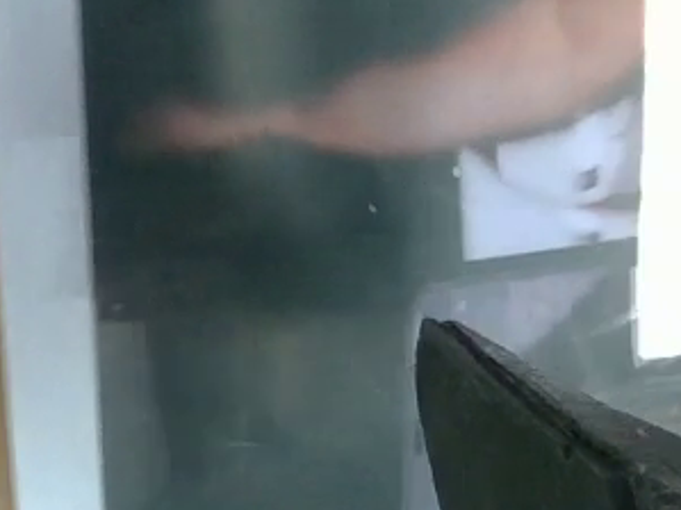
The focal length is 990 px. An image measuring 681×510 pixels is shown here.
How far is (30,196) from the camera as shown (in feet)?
0.542

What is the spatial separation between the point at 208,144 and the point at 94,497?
2.87 inches

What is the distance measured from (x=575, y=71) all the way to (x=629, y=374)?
0.196ft

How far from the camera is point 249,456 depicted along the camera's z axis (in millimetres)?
191

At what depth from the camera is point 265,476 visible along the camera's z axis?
19.3cm

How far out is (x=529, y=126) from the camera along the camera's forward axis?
0.591 ft

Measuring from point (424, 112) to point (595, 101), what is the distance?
0.030 m

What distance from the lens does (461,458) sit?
131mm

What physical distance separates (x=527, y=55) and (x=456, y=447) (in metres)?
0.074

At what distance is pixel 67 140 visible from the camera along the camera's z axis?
163 millimetres

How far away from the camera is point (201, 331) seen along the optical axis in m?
0.180

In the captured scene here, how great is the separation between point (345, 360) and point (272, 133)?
4.6 cm

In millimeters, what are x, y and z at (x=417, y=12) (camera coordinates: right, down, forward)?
(12, -41, 169)

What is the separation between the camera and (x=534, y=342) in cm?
19.4

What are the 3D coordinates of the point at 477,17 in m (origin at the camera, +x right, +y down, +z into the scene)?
(0.022, -0.040, 0.172)

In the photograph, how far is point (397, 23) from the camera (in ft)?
0.554

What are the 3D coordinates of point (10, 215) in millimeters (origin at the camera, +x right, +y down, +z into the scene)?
(-58, -7, 166)
